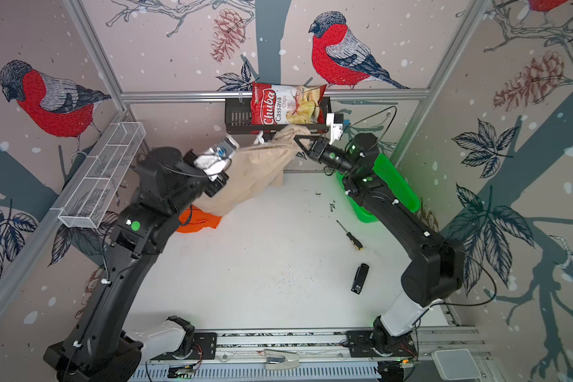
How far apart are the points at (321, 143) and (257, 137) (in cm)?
17.3
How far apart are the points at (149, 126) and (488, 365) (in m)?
1.470
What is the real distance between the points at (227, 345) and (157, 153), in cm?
65.6
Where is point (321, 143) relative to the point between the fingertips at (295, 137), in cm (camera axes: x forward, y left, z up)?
-7.1, -6.0, -3.3
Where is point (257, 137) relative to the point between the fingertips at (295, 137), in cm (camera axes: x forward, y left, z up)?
-6.6, 11.2, -1.7
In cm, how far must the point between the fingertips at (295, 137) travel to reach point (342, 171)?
17.2
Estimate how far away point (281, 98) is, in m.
0.876
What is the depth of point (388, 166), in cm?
115.9
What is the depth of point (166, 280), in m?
0.896
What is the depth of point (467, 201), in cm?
78.9
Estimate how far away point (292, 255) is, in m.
0.946
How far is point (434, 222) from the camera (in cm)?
95.0
